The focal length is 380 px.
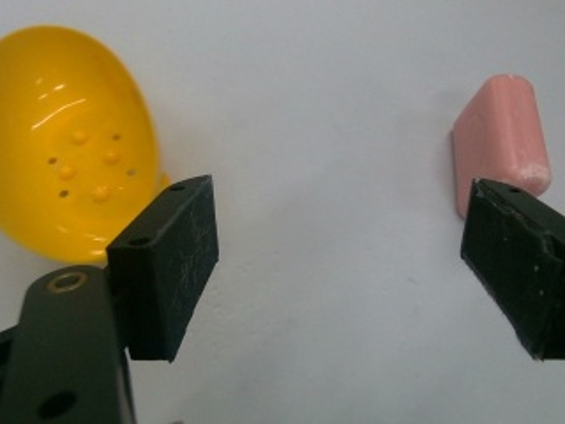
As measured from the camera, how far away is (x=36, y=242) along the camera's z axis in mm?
162

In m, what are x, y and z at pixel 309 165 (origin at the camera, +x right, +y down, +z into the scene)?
(0.017, -0.029, 0.235)

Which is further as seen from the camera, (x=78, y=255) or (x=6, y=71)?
(x=6, y=71)

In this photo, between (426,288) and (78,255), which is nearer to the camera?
(78,255)

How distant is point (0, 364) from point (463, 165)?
22.8cm

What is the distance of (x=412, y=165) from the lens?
9.51 inches

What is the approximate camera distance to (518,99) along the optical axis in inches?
7.84

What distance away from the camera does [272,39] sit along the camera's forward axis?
0.28 meters

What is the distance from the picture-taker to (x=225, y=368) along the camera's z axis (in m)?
0.18

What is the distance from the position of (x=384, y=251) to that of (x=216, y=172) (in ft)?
0.35

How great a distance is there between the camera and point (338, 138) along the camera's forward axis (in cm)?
24.6

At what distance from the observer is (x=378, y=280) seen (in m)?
0.21

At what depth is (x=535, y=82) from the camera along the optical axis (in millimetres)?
286

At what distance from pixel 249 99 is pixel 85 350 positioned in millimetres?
215

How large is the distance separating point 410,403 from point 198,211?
0.15 m

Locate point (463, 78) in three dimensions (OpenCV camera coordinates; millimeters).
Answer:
(138, -102, 280)

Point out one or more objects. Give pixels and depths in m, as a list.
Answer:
- pink bar (502,133): 0.192 m
- dish (57,140): 0.201 m
